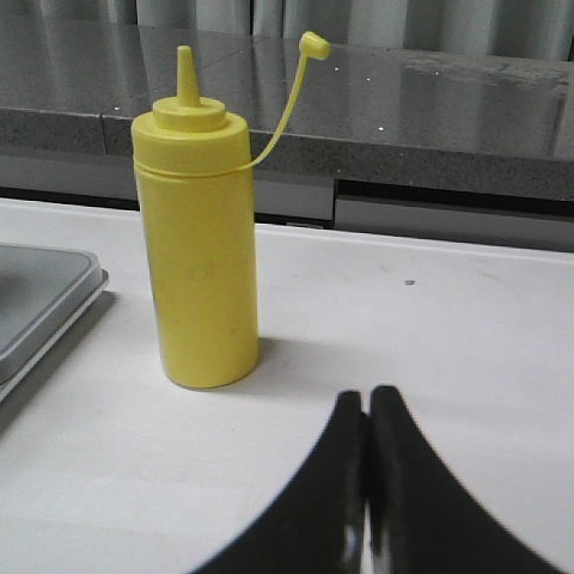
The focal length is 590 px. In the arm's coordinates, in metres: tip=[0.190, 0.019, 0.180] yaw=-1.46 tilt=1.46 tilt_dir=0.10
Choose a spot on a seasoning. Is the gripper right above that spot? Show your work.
Seasoning: at (202, 264)
Where the gripper would land: below the picture
Gap right in the picture ≈ -0.091 m
Gap up in the picture ≈ 0.201 m
Picture right, in the arm's axes = (cos(yaw), sin(yaw)) = (cos(-1.46), sin(-1.46)) = (0.111, -0.994)
Picture up, in the arm's axes = (-sin(yaw), cos(yaw)) = (0.994, 0.111)
Move = gap right * picture right + gap up * picture up = -0.091 * (0.111, -0.994) + 0.201 * (0.994, 0.111) = (0.190, 0.113) m
Goal = tip + move = (0.190, 0.019) + (0.190, 0.113) = (0.380, 0.132) m
Distance to move = sqrt(0.190^2 + 0.113^2) = 0.221 m
Lined up (within 0.02 m)? 0.221 >= 0.02, so no
